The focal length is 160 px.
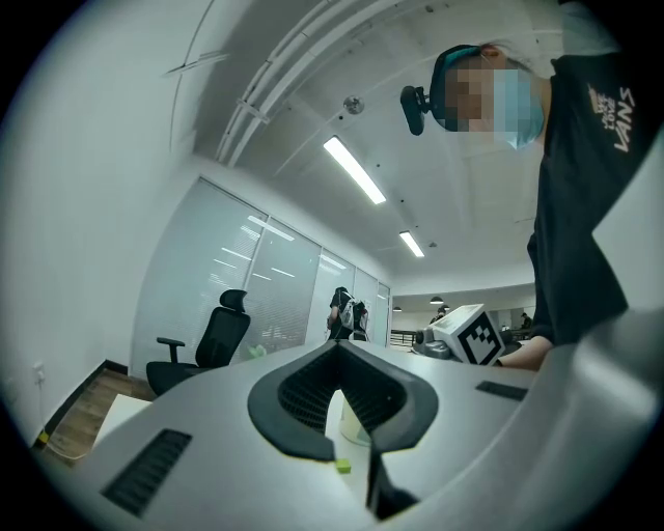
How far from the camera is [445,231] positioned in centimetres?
366.4

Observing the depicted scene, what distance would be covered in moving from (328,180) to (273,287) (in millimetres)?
2227

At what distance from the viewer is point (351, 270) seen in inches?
134.33

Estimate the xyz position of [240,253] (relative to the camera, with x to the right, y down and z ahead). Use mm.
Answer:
(-1176, -119, 1807)

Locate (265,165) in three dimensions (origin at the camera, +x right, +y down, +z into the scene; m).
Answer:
(-1.110, -1.590, 2.191)

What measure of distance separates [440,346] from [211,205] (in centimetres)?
230.3

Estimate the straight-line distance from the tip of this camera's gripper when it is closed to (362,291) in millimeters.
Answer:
3633

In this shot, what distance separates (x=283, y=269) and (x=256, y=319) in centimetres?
80.3

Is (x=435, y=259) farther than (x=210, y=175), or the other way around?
(x=435, y=259)

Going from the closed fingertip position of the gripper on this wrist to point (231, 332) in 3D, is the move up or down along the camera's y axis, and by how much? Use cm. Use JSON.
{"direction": "down", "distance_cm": 48.4}

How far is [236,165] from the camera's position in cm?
182.3

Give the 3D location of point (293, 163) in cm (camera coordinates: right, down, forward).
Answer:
(-74.5, -184.8, 256.9)

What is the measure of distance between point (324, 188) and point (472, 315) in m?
3.331

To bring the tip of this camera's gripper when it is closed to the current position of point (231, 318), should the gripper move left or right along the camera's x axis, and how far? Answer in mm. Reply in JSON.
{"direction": "left", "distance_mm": 843}

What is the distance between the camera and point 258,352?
0.345 meters

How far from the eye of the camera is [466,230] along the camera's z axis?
3414 millimetres

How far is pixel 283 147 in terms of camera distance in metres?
2.270

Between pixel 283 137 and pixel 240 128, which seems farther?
pixel 283 137

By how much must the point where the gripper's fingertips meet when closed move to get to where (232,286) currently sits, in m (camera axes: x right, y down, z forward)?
(-1.213, 0.233, 1.574)

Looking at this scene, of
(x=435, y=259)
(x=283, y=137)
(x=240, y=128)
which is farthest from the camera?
(x=435, y=259)

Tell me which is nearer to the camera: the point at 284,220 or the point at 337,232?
the point at 284,220

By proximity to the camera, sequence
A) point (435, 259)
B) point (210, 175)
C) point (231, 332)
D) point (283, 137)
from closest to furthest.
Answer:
1. point (231, 332)
2. point (210, 175)
3. point (283, 137)
4. point (435, 259)

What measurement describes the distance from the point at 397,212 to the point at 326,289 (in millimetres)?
2379

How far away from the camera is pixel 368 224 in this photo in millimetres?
3907

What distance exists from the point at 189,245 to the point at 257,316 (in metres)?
1.186

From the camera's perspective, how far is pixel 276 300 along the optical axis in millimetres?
2079

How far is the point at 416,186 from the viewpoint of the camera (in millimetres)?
2714
